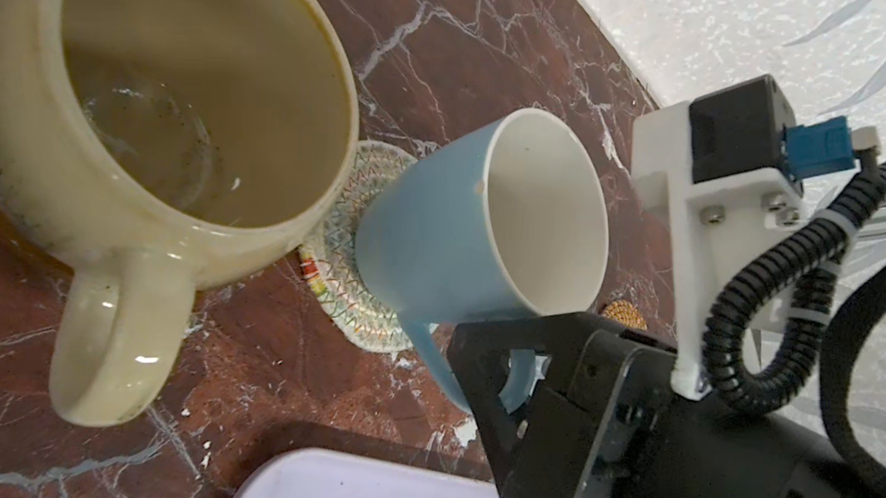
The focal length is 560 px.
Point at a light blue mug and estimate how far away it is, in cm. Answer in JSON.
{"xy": [484, 236], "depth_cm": 20.1}
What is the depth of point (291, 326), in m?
0.264
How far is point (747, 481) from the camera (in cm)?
13.9
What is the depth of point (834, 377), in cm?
14.3
